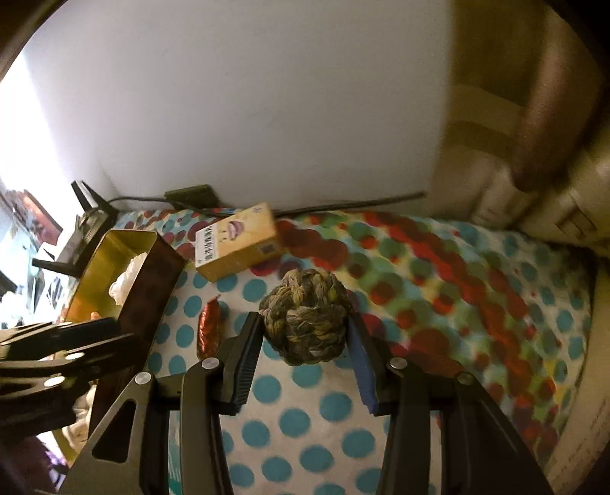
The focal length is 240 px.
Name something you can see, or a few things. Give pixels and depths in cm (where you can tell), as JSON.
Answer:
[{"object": "router", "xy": [88, 217]}, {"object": "dotted cloth", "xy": [477, 286], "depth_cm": 16.1}, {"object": "knotted olive-and-yellow rope ball", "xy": [305, 316]}, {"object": "candy bar", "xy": [209, 328], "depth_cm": 17.5}]

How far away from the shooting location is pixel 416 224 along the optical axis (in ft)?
0.690

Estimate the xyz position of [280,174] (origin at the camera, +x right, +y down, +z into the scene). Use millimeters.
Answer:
(-26, -89, 238)

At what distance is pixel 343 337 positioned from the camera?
0.111 m

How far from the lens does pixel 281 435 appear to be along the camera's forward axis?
0.138 m

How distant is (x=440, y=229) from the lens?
19.7 centimetres

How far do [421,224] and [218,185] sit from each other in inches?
9.54

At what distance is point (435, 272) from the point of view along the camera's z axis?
180 millimetres

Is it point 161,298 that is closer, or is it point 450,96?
point 450,96

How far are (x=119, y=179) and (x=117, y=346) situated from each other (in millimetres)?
345

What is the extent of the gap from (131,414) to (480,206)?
27.3 cm

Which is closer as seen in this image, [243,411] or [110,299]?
[243,411]

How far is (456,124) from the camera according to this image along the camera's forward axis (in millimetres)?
124

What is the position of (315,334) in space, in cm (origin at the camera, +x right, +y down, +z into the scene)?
(0.5, 3.5, 10.4)

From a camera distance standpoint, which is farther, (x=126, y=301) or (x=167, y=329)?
(x=167, y=329)

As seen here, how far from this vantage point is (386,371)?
73 mm

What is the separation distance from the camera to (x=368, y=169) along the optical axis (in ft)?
0.661

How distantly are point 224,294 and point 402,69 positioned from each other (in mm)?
248
